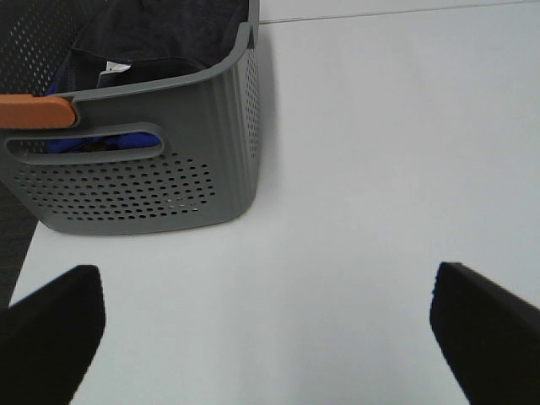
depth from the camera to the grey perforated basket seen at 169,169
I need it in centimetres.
Roughly 35.5 centimetres.
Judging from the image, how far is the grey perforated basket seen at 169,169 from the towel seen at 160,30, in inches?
Best guess: 10.1 inches.
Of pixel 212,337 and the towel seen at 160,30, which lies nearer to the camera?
Should be pixel 212,337.
